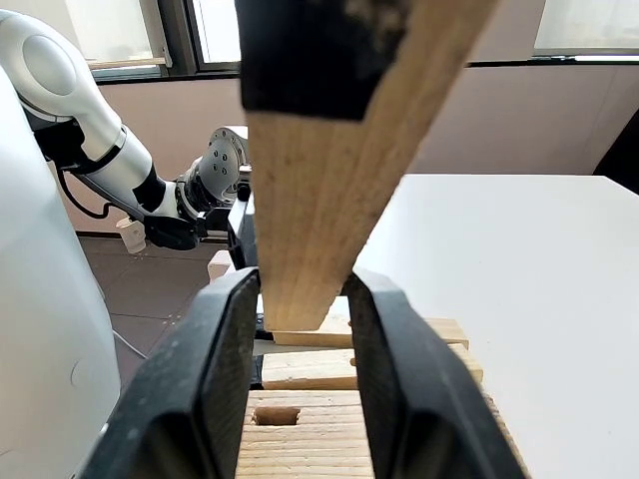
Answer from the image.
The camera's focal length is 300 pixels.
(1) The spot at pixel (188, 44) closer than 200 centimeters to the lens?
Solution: Yes
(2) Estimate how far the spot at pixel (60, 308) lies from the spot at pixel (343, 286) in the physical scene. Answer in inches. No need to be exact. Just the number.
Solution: 8
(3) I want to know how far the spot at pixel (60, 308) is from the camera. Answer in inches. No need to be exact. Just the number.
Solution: 8
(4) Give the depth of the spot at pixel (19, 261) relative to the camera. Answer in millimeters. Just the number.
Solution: 173
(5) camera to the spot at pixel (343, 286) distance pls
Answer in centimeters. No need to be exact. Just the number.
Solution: 10
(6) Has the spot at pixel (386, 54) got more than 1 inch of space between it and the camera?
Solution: Yes
